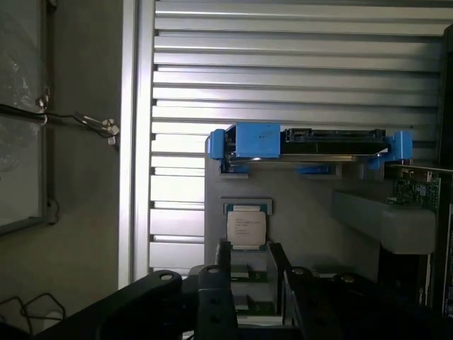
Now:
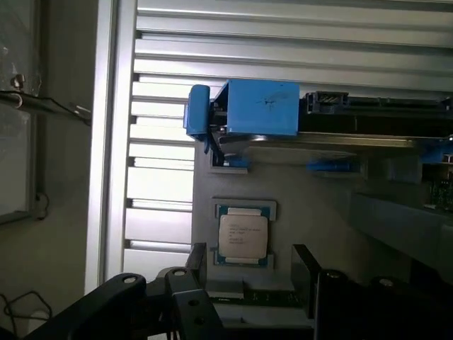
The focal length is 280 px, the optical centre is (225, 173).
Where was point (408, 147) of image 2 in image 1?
[353, 161]
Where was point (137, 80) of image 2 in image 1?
[156, 104]
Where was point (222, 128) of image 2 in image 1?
[232, 153]
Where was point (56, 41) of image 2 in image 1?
[62, 55]
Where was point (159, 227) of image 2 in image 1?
[178, 223]
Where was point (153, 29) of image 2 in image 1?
[167, 62]
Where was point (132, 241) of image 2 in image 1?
[155, 235]
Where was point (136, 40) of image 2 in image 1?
[154, 72]
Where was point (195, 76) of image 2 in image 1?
[203, 99]
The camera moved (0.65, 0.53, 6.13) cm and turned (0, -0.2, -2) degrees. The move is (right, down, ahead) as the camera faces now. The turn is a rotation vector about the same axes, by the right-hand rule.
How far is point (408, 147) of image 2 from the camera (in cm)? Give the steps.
Same point in image 1: (353, 161)
Lens distortion: small
Corrected for the turn = (353, 161) rotated by (0, 0.2, 2) degrees = (355, 165)
Disparity in x = 355 - 408 = -53 px
Pixels from centre = 355 - 225 = 130 px
Depth = (focal length * move right - pixels from centre * move ahead) / disparity = (280 * 0.65 - 130 * 6.13) / (-53) = (182 - 796.9) / (-53) = -614.9 / (-53) = 11.6 cm
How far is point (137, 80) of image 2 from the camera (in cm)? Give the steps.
Same point in image 1: (156, 104)
Lens distortion: small
Corrected for the turn = (156, 104) rotated by (0, 0.2, 2) degrees = (159, 102)
Disparity in x = 159 - 137 = 22 px
Pixels from centre = 159 - 225 = -66 px
Depth = (focal length * move right - pixels from centre * move ahead) / disparity = (280 * 0.65 - (-66) * 6.13) / 22 = (182 - (-404.58)) / 22 = 586.58 / 22 = 26.7 cm
